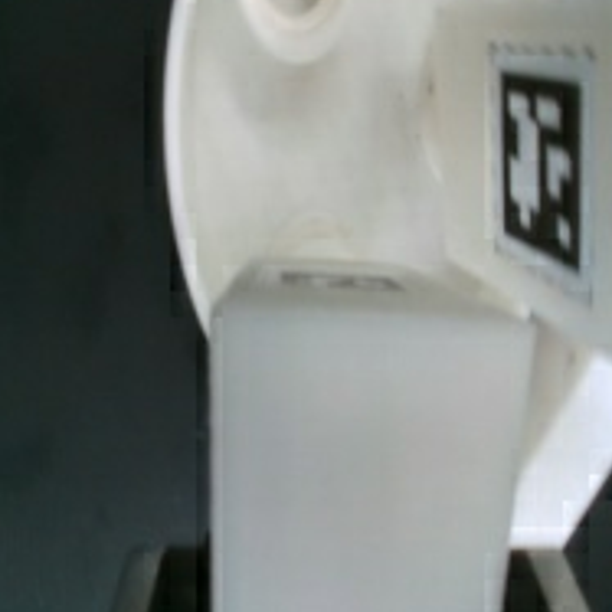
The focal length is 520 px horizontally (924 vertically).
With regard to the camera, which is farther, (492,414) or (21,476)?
(21,476)

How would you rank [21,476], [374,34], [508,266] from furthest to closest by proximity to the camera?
[21,476] → [374,34] → [508,266]

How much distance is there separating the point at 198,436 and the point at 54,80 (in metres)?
0.073

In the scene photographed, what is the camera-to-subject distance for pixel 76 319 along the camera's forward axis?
0.521ft

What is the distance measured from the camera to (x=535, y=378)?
0.160 meters

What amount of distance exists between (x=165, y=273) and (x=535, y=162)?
0.106 m

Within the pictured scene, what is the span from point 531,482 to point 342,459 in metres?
0.102

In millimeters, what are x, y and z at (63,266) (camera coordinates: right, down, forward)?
(-73, -7, 155)

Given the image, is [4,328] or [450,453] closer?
[450,453]

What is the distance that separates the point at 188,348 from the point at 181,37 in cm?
6.1

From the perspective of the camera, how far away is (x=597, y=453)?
148 millimetres

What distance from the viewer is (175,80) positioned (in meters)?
0.121

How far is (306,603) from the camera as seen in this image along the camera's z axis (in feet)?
0.224

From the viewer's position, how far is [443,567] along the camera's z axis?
0.069m

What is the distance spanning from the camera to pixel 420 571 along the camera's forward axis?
2.72 inches

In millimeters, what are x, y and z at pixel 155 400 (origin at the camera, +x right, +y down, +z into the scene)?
(-48, 17, 166)

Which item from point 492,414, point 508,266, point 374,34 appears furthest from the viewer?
point 374,34

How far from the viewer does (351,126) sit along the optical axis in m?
0.147

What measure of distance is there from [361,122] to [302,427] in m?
0.090

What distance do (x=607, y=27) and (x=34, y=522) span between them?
17.4cm

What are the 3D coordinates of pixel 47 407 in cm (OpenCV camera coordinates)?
(-8.1, 1.8, 16.3)

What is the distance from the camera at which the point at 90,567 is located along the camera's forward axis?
17.4cm

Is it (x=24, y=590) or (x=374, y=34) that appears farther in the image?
(x=24, y=590)
